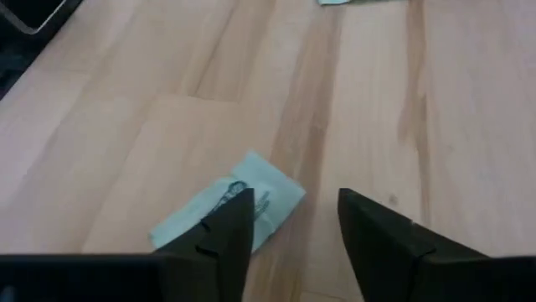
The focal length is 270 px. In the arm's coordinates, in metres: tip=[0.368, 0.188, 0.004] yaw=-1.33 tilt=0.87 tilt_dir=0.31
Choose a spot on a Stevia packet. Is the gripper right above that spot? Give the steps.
Stevia packet: at (266, 182)
Where the gripper would land: (294, 204)
Gap right in the picture ≈ -0.012 m
Gap up in the picture ≈ 0.010 m
Picture right, in the arm's axes = (cos(yaw), sin(yaw)) = (cos(-1.33), sin(-1.33)) = (0.238, -0.971)
Picture up, in the arm's axes = (-sin(yaw), cos(yaw)) = (0.971, 0.238)
Move = gap right × picture right + gap up × picture up = -0.012 × (0.238, -0.971) + 0.010 × (0.971, 0.238) = (0.007, 0.014) m
Goal = tip + move = (0.368, 0.188) + (0.007, 0.014) = (0.375, 0.202) m
Distance to move = √(0.007² + 0.014²) = 0.016 m
Lined up (within 0.02 m)? 0.016 < 0.02, so yes
